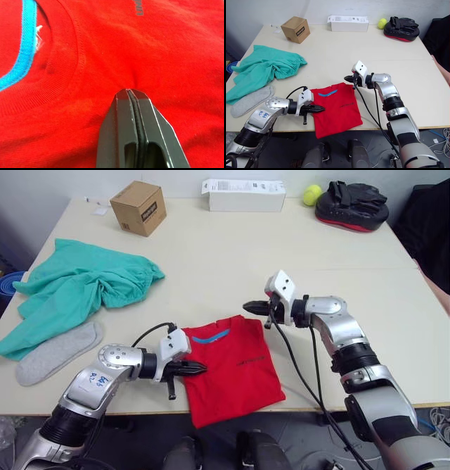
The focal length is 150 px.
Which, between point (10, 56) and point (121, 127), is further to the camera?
point (10, 56)

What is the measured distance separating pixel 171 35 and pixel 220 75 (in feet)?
0.148

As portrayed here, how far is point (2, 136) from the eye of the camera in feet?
0.248

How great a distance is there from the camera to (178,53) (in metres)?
0.112

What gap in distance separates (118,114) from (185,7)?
0.127 m

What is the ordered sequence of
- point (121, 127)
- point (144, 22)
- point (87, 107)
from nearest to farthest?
1. point (121, 127)
2. point (87, 107)
3. point (144, 22)

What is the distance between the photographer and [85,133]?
0.269 feet

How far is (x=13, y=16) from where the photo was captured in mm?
116

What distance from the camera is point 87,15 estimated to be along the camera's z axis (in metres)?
0.123

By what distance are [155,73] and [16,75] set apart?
9.4 cm

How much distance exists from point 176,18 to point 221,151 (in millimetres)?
102

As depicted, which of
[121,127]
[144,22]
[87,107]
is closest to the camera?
[121,127]

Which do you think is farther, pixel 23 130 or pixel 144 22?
pixel 144 22

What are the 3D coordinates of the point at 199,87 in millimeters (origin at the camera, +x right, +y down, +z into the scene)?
(58, 2, 102)

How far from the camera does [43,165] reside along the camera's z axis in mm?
72

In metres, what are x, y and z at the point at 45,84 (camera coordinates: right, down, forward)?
(-0.042, 0.000, 0.096)

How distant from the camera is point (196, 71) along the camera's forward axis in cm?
10.6

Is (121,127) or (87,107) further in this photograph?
(87,107)

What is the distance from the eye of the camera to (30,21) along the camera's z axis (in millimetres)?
116

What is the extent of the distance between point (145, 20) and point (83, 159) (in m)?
0.111

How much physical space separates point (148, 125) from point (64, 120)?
4.7 cm

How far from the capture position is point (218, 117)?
96 millimetres

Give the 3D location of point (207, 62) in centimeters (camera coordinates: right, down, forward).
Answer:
(6.7, -1.5, 10.7)
